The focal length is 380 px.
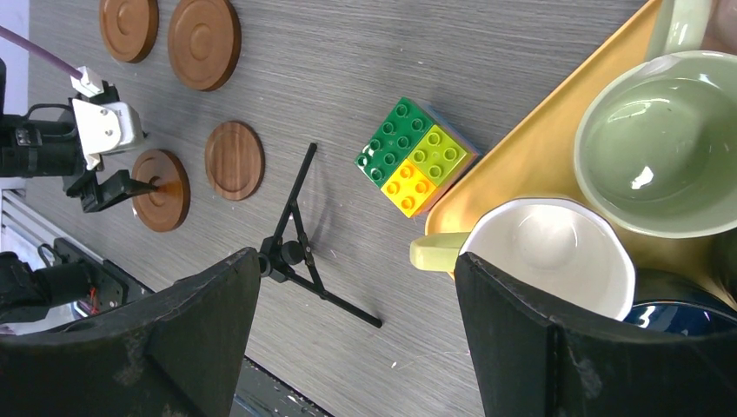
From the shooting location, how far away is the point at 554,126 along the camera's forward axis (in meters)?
0.277

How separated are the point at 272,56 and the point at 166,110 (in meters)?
0.183

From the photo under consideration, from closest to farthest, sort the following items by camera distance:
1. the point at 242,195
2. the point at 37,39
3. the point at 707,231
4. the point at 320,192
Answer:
the point at 707,231 < the point at 320,192 < the point at 242,195 < the point at 37,39

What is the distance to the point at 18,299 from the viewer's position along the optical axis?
504 millimetres

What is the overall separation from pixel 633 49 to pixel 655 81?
62 millimetres

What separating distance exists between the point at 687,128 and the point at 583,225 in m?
0.112

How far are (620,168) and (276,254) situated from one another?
27.4 centimetres

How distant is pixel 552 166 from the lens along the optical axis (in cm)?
28.1

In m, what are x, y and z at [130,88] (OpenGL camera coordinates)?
(-0.318, 0.170, -0.507)

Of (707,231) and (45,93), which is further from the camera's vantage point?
(45,93)

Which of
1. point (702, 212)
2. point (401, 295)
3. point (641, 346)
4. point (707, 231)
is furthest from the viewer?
point (401, 295)

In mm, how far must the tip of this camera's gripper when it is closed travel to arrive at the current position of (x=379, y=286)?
223

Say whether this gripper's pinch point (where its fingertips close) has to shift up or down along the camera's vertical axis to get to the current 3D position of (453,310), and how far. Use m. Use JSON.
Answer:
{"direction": "down", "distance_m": 0.068}

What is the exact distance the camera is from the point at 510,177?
0.971 feet

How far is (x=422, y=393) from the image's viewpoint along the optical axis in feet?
1.172

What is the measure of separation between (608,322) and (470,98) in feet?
0.841

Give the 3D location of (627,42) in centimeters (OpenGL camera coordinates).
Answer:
(17.6, 11.5, -24.9)

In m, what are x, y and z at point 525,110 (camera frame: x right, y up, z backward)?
(0.124, 0.079, -0.287)

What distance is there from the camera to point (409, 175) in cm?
27.4

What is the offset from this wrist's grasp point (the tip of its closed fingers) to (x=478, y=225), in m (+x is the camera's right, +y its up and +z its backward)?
(0.064, 0.011, -0.053)

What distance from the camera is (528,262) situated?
0.258 metres

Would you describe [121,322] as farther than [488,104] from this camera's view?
No

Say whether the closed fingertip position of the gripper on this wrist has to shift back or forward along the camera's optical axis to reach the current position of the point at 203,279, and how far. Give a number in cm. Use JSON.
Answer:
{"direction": "back", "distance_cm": 4.2}

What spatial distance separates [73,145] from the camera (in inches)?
14.88

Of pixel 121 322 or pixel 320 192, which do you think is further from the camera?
pixel 320 192

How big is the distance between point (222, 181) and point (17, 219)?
1.850ft

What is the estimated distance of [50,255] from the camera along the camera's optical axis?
64.8 centimetres
